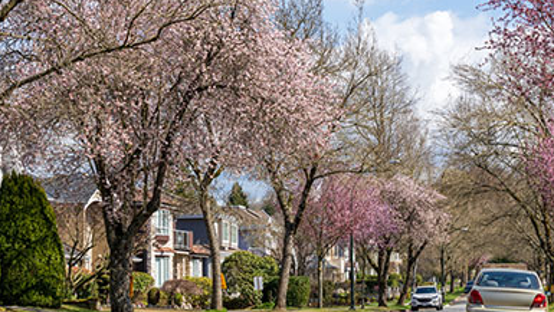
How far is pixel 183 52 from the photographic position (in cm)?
2352

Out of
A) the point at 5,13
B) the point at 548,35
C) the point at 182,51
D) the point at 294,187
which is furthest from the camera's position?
the point at 294,187

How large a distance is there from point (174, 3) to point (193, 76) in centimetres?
225

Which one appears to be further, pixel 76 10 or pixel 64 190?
pixel 64 190

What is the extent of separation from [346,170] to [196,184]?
8.01 meters

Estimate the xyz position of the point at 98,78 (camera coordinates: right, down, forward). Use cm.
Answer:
(-344, -150, 1803)

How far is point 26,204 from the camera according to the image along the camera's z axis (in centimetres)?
3319

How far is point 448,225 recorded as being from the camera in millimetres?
63992

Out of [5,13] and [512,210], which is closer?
[5,13]

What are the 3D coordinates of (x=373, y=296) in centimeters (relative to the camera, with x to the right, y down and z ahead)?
(792, 1161, 7856)

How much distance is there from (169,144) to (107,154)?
1589mm

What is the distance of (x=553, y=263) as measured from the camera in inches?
1854

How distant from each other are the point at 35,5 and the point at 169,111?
4200mm

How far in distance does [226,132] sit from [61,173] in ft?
19.8

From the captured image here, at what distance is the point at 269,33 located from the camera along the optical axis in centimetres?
2605

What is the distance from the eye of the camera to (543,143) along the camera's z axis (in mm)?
35735

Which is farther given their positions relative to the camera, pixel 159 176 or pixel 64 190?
pixel 64 190

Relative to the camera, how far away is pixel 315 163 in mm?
36033

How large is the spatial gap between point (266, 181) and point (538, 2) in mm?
19148

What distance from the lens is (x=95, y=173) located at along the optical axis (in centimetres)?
2781

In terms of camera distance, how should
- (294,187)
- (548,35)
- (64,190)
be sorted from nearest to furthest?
(548,35)
(64,190)
(294,187)

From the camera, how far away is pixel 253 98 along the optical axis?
937 inches

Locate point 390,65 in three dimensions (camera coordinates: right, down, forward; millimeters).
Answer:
(5210, -4166, 43563)
